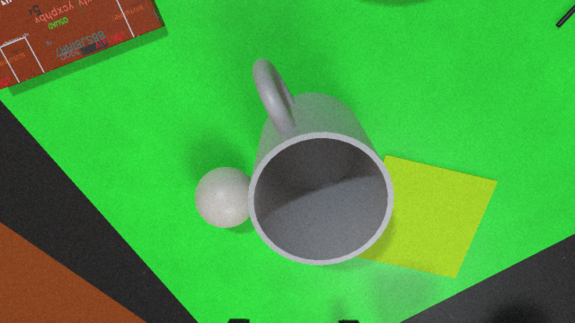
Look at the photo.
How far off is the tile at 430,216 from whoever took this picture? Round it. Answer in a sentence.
The distance from the camera to the tile at 430,216 comes out to 33 cm.
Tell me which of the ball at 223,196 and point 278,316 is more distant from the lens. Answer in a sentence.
Of the ball at 223,196 and point 278,316, the more remote from the camera is point 278,316.
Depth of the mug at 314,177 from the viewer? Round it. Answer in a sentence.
The image puts the mug at 314,177 at a depth of 32 cm.
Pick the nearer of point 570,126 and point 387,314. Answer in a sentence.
Out of point 570,126 and point 387,314, closest to the camera is point 570,126.
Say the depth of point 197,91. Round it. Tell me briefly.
The distance between the lens and point 197,91 is 30 cm.
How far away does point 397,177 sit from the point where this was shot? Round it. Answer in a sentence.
Relative to the camera, point 397,177 sits at a depth of 32 cm.
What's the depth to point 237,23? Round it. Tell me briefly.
The depth of point 237,23 is 29 cm.
